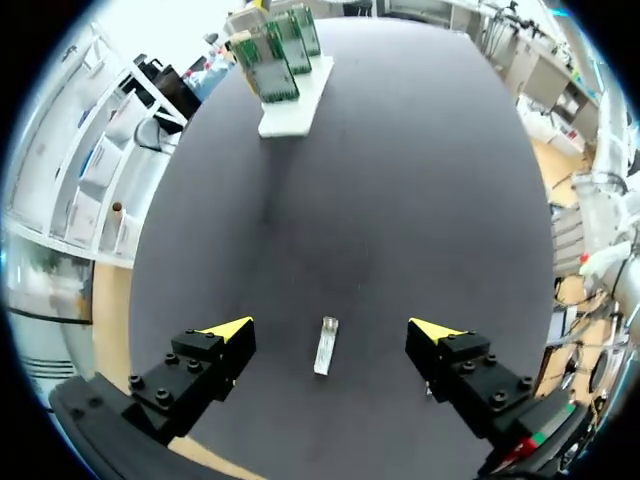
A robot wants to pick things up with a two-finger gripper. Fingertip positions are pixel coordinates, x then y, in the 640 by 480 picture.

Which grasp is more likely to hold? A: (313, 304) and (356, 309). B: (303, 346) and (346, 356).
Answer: B

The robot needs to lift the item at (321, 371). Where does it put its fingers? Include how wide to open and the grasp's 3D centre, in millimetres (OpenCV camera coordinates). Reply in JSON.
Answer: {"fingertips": [[307, 342], [344, 351]], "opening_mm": 38, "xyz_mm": [-4, 101, 190]}

